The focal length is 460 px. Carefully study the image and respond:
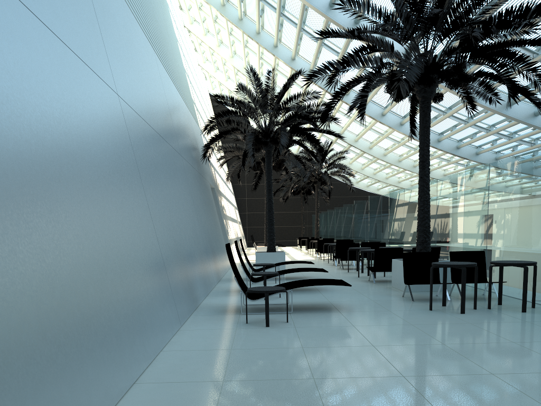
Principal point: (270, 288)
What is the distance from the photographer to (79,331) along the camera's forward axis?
3300 mm

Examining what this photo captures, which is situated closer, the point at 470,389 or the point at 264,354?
the point at 470,389

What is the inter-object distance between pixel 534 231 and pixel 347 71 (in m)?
5.11

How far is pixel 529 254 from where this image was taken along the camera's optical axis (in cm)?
819

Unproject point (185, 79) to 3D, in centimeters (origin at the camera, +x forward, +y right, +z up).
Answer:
(1786, -331, 811)

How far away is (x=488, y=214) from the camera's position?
9.62 metres

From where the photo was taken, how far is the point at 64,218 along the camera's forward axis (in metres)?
3.51

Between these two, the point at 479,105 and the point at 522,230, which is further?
the point at 479,105

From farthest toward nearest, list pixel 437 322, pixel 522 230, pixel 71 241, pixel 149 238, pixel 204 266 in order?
1. pixel 204 266
2. pixel 522 230
3. pixel 437 322
4. pixel 149 238
5. pixel 71 241

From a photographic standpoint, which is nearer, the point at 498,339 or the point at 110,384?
the point at 110,384

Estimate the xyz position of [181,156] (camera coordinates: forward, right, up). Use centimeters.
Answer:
(1121, -217, 322)

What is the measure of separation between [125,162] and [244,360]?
9.60 feet

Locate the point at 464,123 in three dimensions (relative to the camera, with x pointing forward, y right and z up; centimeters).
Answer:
(1839, 775, 660)

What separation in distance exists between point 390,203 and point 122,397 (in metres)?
13.1

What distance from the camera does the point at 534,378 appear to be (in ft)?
13.4

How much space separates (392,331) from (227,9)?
19.7 m

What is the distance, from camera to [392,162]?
1076 inches

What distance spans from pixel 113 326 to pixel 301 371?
177 cm

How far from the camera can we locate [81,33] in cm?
518

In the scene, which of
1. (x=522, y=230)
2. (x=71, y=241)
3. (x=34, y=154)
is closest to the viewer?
(x=34, y=154)

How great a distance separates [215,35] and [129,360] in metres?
25.3

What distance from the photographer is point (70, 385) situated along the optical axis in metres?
2.97

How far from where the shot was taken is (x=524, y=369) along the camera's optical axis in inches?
171
